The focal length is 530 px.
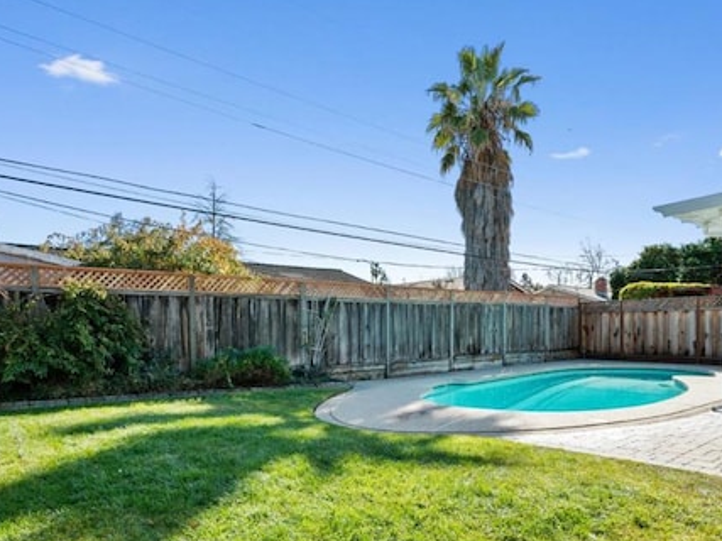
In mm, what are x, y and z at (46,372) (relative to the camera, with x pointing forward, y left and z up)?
(7077, 4206, -1380)

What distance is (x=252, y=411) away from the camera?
20.9ft

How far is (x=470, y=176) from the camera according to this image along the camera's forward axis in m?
17.3

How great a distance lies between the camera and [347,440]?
4913 millimetres

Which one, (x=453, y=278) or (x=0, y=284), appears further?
(x=453, y=278)

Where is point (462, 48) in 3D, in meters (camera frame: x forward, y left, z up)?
(17.14, -3.24, 7.03)

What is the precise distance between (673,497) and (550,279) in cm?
3157

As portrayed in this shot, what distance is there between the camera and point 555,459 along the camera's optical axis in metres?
4.18

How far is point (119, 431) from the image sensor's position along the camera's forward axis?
16.7 ft

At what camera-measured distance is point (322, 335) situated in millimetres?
10597

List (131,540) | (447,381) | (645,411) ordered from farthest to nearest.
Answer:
(447,381), (645,411), (131,540)

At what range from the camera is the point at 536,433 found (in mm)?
5459

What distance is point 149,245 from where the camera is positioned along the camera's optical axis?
1237 cm

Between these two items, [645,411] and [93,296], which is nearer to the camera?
[645,411]

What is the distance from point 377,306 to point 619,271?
21005 millimetres

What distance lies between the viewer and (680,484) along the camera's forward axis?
11.6 feet

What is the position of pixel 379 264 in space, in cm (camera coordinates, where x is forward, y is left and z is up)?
(1999, -73, 20)

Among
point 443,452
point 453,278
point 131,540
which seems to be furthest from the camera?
point 453,278

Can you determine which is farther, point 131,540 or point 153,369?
point 153,369

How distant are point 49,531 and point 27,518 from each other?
292 mm

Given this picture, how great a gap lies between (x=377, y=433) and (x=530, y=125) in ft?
47.2

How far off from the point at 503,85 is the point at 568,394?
10698 millimetres

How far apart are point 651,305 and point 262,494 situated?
13.9 metres
